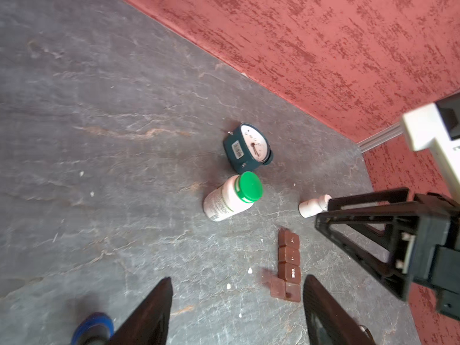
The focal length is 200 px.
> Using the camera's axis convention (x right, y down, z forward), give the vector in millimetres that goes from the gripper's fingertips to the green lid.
(16, -33, 177)
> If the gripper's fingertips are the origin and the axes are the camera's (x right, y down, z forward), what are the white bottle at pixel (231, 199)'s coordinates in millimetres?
(-8, -18, 186)
